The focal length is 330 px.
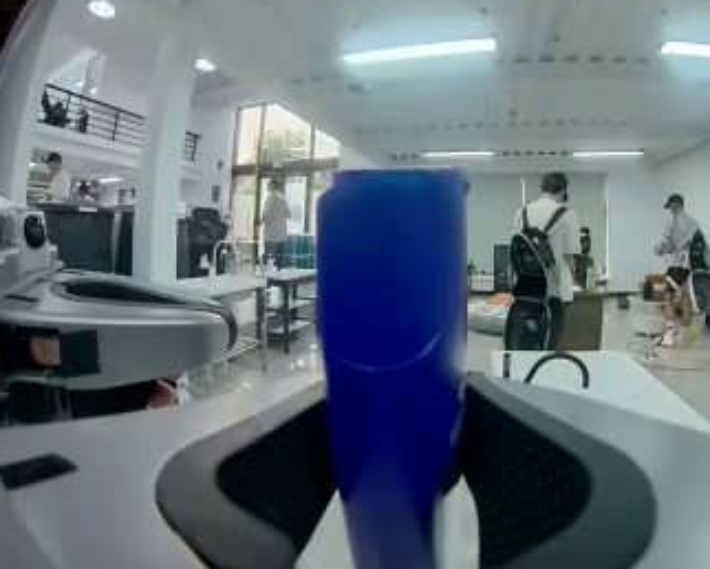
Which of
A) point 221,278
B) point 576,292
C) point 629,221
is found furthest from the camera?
point 629,221

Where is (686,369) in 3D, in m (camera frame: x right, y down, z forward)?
(2.900, 0.955, 2.156)

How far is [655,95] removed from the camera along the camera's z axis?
2383 millimetres

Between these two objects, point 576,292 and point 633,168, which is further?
point 633,168

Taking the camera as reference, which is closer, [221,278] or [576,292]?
[576,292]

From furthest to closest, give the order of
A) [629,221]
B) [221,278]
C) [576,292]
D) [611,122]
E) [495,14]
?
[629,221] > [611,122] > [221,278] > [576,292] > [495,14]

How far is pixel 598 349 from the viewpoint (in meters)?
2.253

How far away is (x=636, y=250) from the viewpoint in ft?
13.506

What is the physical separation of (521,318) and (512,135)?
3.306 metres

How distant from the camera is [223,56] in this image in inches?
94.19

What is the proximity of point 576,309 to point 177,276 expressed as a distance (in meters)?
3.264

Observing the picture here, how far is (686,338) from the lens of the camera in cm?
270.6

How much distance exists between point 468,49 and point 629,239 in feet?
14.278

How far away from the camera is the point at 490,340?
3717mm

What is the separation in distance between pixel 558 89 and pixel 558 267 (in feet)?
7.688

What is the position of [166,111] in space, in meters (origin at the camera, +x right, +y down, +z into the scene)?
(-1.366, -1.128, 2.023)

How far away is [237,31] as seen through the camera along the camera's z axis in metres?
2.307

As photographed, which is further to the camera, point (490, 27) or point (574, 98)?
point (574, 98)

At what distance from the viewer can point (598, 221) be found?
4299mm

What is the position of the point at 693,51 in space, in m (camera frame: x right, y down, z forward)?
(2.336, -1.523, 1.197)

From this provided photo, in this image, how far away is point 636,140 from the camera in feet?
10.891

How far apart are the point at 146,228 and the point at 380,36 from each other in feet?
7.753

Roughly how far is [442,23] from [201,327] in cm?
284.6
